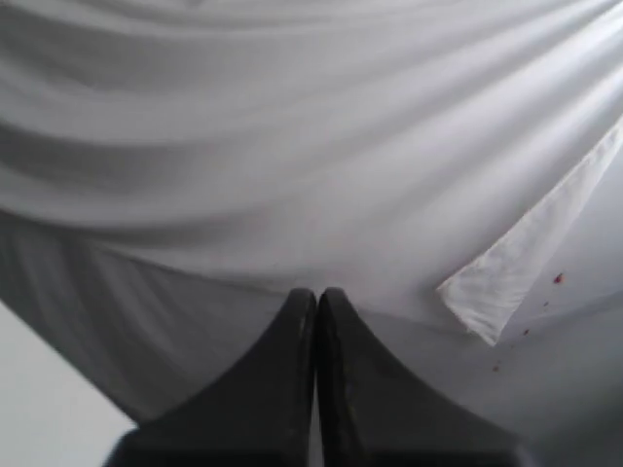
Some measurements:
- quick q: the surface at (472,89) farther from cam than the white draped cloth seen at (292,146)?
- no
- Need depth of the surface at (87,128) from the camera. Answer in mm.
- 1209 mm from the camera.
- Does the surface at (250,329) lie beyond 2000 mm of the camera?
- no
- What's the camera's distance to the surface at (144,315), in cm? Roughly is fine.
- I'd estimate 130 cm.
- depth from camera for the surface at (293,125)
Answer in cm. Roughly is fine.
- The surface at (293,125) sits about 101 cm away.
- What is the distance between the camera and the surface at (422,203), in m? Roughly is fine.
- Its depth is about 0.95 m.
